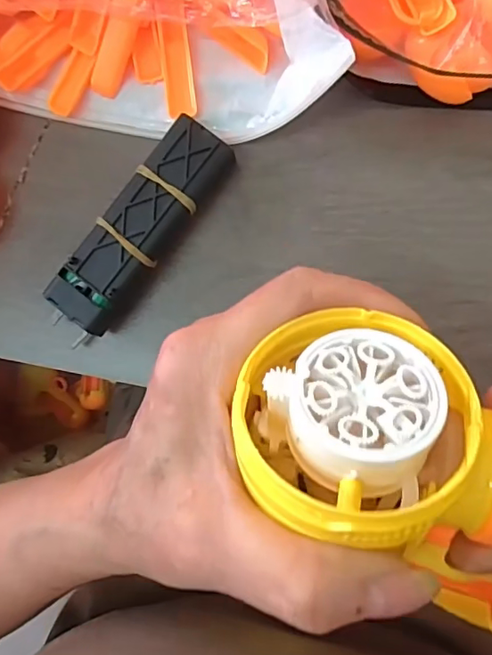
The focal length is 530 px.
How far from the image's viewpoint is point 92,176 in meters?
0.27

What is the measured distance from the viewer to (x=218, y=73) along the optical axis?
0.27 m

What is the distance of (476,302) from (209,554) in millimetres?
185

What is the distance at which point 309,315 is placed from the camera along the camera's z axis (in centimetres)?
14.0

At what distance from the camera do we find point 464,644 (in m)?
0.24

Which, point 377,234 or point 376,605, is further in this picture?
point 377,234

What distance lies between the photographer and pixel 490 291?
0.823 feet

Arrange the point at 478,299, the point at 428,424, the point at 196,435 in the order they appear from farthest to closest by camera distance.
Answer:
1. the point at 478,299
2. the point at 196,435
3. the point at 428,424

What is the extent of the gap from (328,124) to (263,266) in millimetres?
77

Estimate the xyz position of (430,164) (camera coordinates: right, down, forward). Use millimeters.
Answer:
(88, -79, 254)

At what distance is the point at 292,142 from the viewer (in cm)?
26.2

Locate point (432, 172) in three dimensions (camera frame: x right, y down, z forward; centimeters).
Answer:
(9.0, -7.5, 25.4)

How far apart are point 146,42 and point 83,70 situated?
36mm

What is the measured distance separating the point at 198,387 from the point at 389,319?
5.4 centimetres

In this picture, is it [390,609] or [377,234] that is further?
[377,234]

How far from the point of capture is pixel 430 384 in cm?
12.3

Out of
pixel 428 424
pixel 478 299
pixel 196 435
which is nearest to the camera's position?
pixel 428 424

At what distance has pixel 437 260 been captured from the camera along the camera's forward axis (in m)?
0.25

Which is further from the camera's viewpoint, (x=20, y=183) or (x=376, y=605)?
(x=20, y=183)

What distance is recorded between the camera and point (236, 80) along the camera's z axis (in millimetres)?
264

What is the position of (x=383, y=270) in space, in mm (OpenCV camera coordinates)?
(67, -27, 256)

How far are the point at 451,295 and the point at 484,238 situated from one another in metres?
0.03

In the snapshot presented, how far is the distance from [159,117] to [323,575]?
0.767 feet
